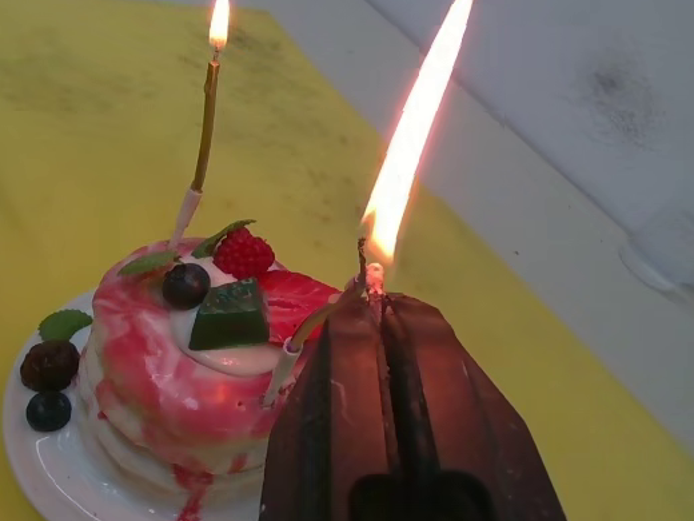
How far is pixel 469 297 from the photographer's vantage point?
0.358 metres

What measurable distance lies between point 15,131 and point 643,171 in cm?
60.0

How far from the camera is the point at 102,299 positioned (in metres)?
0.163

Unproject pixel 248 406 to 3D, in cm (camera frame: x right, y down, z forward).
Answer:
(-2.9, 4.3, 15.4)

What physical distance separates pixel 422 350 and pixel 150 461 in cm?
12.6

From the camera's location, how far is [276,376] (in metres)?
0.154

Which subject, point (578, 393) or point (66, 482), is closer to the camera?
point (66, 482)

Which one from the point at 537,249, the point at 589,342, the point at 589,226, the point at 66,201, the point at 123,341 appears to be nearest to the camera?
the point at 123,341

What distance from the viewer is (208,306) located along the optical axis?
0.151 m

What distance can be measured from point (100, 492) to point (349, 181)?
0.911 feet

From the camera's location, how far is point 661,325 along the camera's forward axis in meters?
0.477

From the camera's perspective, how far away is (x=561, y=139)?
2.107 feet

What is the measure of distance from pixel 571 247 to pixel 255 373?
0.433 metres

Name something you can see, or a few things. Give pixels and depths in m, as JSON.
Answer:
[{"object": "flaming match", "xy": [375, 282], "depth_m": 0.100}]

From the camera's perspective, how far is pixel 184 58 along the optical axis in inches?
16.79

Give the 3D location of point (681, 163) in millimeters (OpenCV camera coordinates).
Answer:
(358, -104, 557)

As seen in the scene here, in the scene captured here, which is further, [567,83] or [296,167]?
[567,83]

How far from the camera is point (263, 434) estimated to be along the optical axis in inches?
6.19
